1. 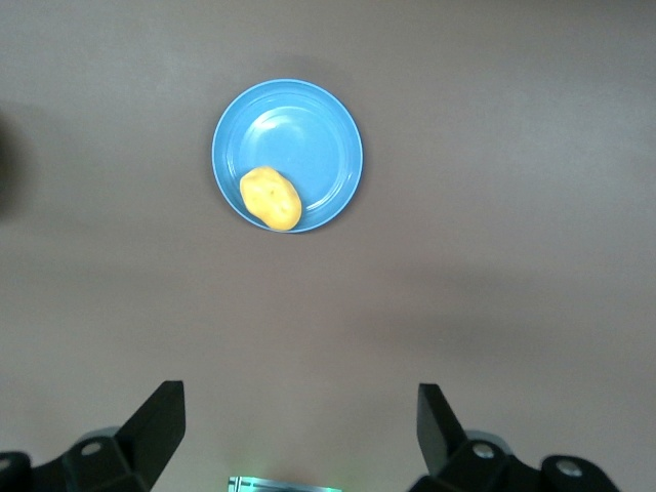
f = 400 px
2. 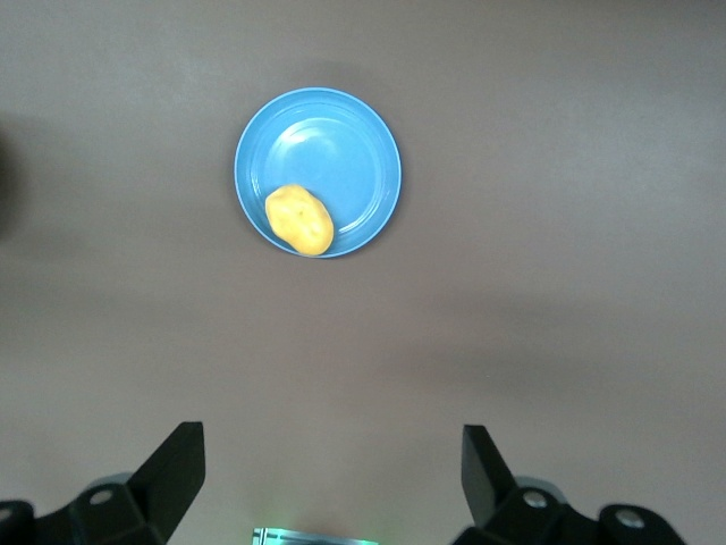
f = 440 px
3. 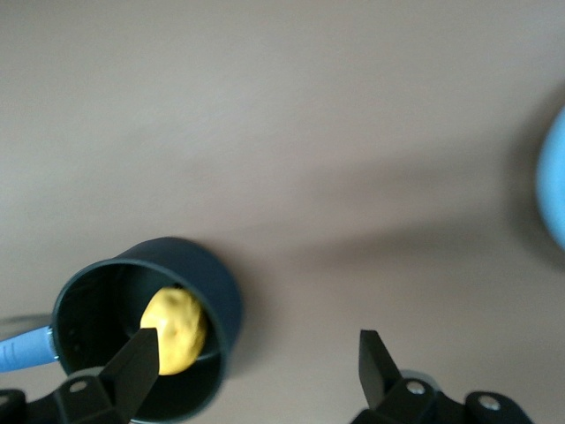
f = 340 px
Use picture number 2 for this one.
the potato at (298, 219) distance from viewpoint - 506 mm
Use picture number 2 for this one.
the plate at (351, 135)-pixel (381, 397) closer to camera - the plate at (351, 135)
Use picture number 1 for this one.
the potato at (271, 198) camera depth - 506 mm
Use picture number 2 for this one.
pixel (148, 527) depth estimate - 92 mm
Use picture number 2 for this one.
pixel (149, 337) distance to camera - 591 mm
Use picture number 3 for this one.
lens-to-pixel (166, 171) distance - 353 mm
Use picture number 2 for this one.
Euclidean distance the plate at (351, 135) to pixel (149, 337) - 379 mm
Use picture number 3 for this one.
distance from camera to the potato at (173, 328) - 333 mm
